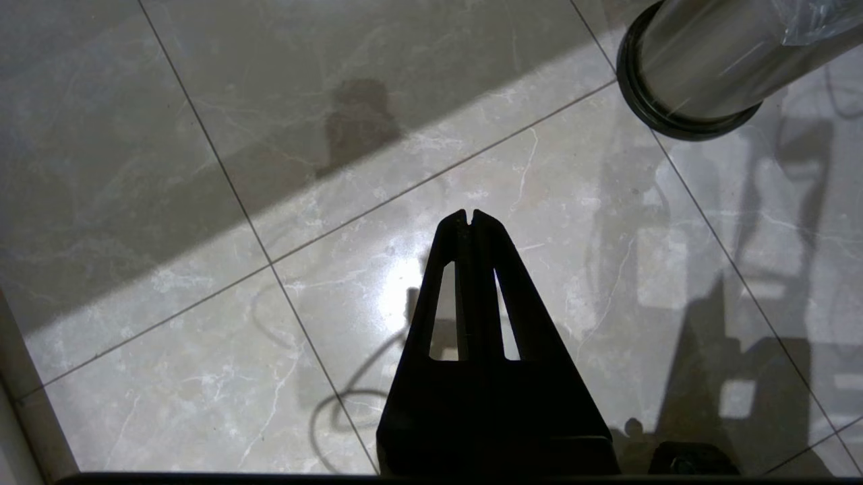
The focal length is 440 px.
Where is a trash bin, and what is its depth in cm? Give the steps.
Location: (715, 52)
Opposite edges: (617, 70), (814, 70)
Span in the image = 814 − 617 = 197 px
Real span ≈ 24.2 cm
Depth = focal length × real span ÷ span in the image = 440 × 24.2 ÷ 197 = 54.1 cm
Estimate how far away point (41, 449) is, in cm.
61.8
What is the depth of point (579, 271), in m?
0.630
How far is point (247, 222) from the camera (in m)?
0.636
